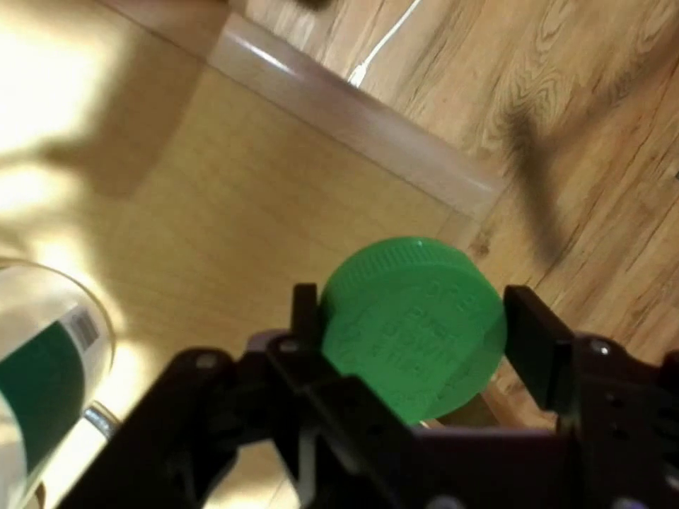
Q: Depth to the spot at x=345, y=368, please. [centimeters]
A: Approx. 15.3 cm.
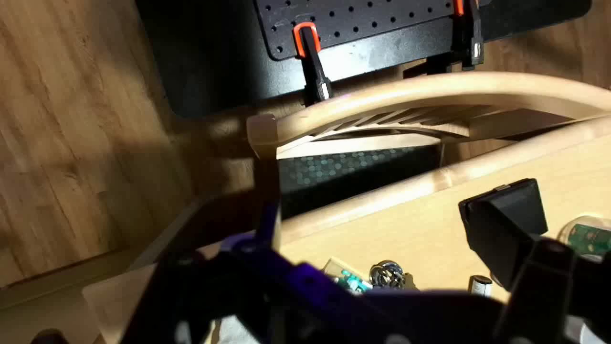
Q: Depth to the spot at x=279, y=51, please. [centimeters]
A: Approx. 46.3 cm.
